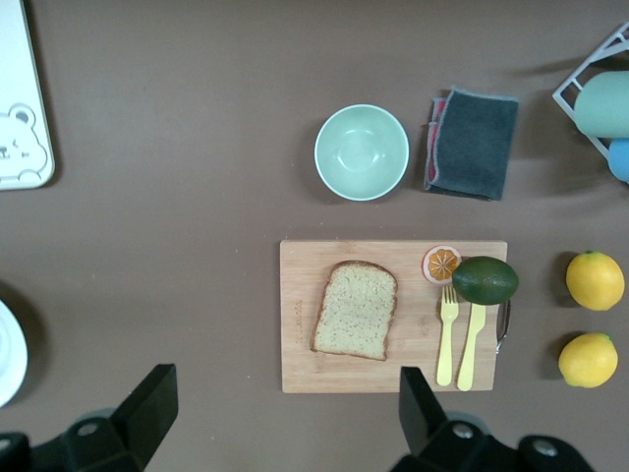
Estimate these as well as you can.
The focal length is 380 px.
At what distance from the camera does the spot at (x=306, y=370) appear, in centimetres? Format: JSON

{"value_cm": 58.3}

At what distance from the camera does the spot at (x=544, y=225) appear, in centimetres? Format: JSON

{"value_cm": 55.8}

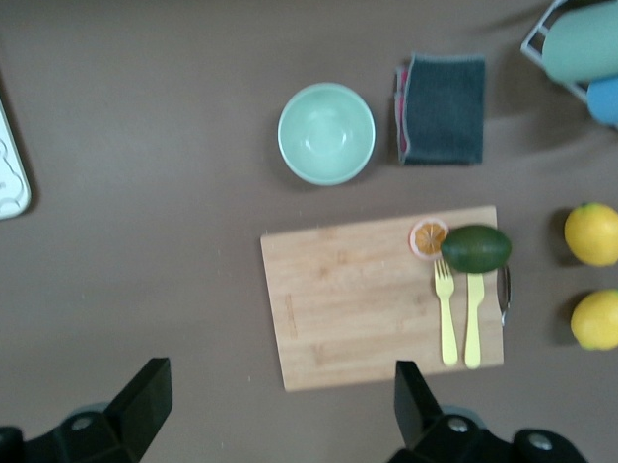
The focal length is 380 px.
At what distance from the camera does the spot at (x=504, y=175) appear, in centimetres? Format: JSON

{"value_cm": 52.8}

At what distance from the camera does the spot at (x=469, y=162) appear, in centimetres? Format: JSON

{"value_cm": 50.7}

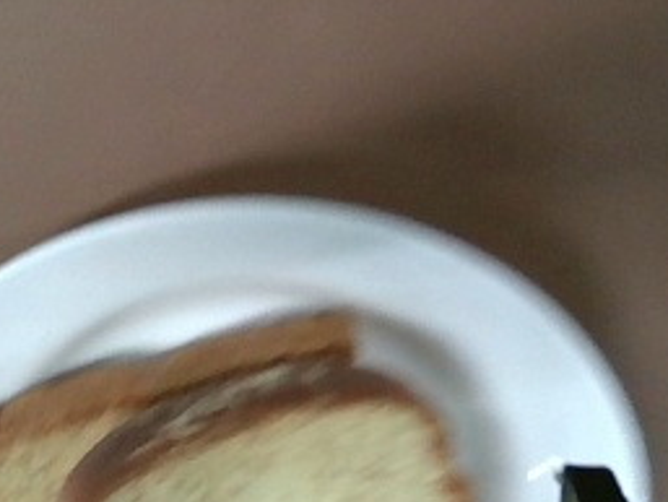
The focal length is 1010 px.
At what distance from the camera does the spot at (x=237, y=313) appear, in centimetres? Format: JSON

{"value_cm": 28.3}

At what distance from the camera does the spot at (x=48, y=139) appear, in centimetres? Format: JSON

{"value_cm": 27.5}

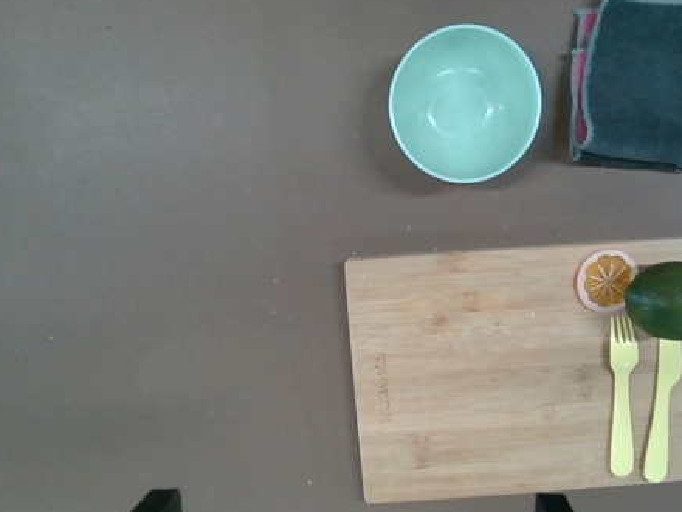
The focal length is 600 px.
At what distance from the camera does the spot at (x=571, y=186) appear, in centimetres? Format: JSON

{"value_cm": 52.2}

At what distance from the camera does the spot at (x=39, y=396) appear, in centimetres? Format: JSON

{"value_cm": 59.3}

